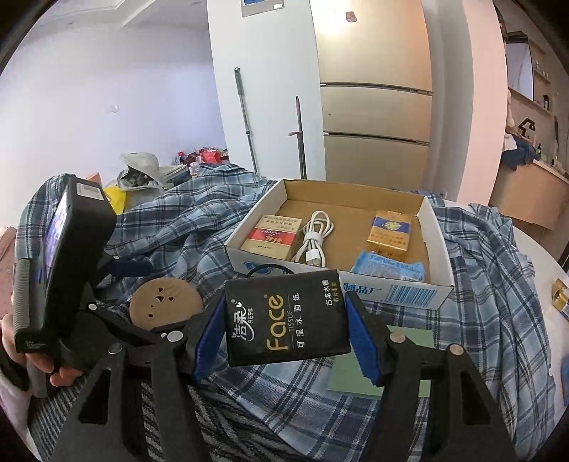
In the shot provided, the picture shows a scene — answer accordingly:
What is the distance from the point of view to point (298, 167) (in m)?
1.642

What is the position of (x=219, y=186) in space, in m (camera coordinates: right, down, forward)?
(-0.124, -0.099, 0.401)

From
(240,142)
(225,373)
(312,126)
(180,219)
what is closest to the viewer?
(225,373)

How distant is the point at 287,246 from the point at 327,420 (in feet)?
0.591

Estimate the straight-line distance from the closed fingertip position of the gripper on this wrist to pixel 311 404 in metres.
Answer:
0.094

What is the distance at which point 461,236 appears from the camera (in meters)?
0.243

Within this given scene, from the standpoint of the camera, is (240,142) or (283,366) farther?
(240,142)

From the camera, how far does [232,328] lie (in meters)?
0.100

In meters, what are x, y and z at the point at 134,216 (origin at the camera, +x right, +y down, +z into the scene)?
(-0.241, -0.033, 0.295)

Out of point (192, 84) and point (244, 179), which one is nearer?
point (244, 179)

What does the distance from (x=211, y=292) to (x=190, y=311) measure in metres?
0.039

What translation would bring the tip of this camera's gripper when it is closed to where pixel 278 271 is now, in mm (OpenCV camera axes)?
(-6, -2, 89)

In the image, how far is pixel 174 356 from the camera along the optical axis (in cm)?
6.1

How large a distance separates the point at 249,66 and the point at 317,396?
1784 millimetres

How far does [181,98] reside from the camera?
2343 millimetres

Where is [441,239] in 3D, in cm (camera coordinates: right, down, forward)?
(18.1, 0.2, 20.2)

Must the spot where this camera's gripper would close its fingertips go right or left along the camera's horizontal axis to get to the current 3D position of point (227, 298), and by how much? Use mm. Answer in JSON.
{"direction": "left", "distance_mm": 30}

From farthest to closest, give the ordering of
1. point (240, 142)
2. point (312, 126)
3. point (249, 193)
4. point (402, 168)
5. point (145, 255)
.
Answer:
point (240, 142) → point (312, 126) → point (402, 168) → point (249, 193) → point (145, 255)

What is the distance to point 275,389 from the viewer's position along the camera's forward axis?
0.144 m

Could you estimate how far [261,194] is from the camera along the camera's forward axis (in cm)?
40.4

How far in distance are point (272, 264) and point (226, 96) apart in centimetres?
173.3

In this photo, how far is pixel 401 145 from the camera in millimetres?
829

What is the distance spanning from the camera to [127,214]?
29.0cm

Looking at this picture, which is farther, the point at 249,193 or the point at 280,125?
the point at 280,125

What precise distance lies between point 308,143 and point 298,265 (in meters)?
1.485

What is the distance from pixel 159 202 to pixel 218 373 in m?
0.303

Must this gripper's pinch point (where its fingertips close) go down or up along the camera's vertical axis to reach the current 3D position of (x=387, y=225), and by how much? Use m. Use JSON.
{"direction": "up", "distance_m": 0.053}
